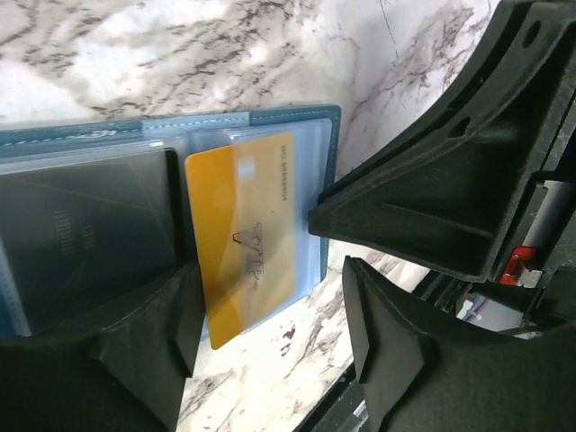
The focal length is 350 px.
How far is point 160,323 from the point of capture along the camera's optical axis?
98mm

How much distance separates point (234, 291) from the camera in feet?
0.50

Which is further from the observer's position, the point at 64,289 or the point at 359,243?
the point at 359,243

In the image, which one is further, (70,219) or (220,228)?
(220,228)

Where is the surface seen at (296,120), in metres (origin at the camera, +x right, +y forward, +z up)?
(0.003, 0.163, 0.046)

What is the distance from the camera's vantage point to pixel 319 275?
8.28 inches

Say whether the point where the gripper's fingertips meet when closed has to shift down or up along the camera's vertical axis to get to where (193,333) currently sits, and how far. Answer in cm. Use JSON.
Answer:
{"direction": "down", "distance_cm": 2.3}

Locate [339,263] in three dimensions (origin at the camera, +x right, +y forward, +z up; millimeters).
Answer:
(32, 231, -28)

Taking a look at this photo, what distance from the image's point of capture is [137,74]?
11.4cm

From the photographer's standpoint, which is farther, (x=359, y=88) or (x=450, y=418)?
(x=359, y=88)

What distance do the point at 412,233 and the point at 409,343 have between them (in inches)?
3.67

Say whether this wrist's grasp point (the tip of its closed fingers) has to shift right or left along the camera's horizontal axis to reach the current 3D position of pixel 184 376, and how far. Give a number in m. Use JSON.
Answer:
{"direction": "left", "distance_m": 0.030}

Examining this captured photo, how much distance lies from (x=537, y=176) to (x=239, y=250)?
0.11m

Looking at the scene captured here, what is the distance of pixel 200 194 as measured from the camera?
0.410ft

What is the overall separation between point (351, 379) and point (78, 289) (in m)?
0.26

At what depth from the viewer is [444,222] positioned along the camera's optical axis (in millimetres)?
144

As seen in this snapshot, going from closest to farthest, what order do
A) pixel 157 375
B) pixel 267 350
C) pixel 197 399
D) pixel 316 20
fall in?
pixel 157 375, pixel 316 20, pixel 197 399, pixel 267 350

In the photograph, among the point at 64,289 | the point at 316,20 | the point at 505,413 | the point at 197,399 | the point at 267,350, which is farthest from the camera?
the point at 267,350

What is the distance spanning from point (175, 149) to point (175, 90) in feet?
0.07

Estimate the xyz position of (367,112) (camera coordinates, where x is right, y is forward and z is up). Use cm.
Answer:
(4.3, 20.0, 6.1)

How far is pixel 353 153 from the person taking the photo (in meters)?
0.20

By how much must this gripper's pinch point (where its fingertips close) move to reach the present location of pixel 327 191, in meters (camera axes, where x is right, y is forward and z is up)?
(0.025, 0.030, 0.034)

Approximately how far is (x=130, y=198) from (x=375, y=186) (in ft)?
0.32

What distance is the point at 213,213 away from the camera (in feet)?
0.43

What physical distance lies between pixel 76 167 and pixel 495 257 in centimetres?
15.4

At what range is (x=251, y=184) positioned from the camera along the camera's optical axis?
0.14 metres

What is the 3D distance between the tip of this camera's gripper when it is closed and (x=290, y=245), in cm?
2.7
